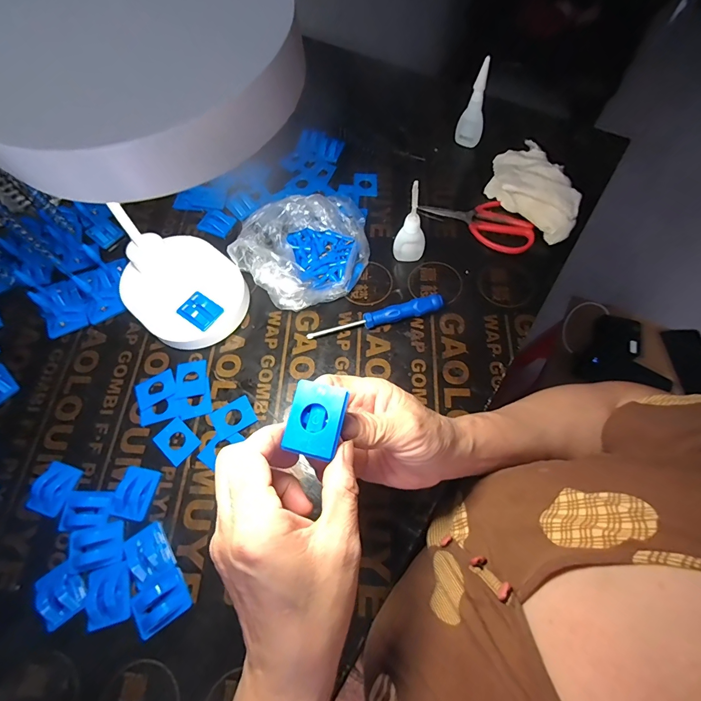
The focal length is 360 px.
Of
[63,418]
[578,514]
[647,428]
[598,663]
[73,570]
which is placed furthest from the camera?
[63,418]

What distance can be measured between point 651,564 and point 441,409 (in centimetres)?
20.4

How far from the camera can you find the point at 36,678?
0.290m

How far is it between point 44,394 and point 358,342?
34.8cm

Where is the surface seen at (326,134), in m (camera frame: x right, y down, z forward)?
(-0.036, -0.325, 0.544)

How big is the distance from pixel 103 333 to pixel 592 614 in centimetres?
50.2

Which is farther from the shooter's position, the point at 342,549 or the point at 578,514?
the point at 578,514

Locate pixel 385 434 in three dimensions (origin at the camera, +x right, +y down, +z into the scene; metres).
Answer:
(0.023, 0.056, 0.243)

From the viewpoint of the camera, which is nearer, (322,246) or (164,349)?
(164,349)

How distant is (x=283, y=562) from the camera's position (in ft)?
0.557

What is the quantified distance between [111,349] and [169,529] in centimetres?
21.6

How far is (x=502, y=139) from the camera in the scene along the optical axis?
0.516 metres

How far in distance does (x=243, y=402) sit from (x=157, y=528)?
0.136 metres

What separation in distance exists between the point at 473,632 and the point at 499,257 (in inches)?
14.91

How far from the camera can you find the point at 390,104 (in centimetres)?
54.9

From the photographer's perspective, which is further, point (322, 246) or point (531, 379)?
point (531, 379)

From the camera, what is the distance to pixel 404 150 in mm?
526

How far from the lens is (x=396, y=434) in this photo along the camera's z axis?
24.6 cm

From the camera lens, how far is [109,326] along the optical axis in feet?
1.412

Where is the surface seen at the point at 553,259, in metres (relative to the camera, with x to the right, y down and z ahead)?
(0.247, -0.111, 0.441)

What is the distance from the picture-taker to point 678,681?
0.146m

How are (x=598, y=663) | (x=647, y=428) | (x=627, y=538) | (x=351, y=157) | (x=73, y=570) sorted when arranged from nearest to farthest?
(x=598, y=663), (x=627, y=538), (x=647, y=428), (x=73, y=570), (x=351, y=157)

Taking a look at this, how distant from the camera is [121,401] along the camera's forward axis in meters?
0.390
